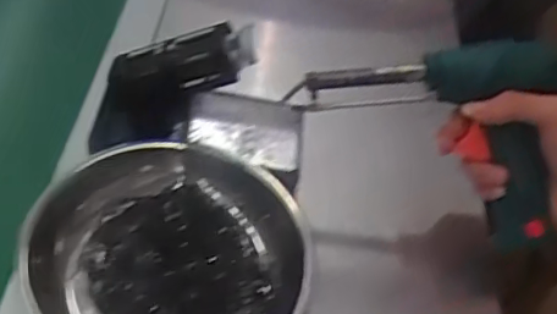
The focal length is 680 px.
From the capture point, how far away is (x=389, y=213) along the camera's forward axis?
0.63 metres

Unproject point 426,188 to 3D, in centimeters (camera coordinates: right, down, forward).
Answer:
(13.3, 2.8, 62.5)

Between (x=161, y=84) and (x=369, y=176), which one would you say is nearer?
(x=161, y=84)

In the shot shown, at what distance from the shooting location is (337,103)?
1.621 feet

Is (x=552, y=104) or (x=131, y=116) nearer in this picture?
(x=552, y=104)

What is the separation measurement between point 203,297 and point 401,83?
202 mm

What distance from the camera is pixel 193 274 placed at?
0.46 meters

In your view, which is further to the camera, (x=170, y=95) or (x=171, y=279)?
(x=170, y=95)

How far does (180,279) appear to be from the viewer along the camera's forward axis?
18.01 inches

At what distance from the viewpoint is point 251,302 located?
1.511 feet

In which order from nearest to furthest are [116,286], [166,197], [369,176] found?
1. [116,286]
2. [166,197]
3. [369,176]

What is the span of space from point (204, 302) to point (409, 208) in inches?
9.94

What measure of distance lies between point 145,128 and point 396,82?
0.20m

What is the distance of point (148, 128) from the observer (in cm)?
53.5

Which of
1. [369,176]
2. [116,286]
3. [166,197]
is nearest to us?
[116,286]

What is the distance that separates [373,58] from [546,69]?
0.63 m

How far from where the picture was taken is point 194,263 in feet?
1.53

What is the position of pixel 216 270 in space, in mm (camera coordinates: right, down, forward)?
(-43, 78, 470)

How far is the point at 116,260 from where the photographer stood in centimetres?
46.7

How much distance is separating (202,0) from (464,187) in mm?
409

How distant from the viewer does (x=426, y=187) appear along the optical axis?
0.62 meters

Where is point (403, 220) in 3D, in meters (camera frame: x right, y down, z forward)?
(0.115, 0.058, 0.641)

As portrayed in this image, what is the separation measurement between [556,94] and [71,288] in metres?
0.35
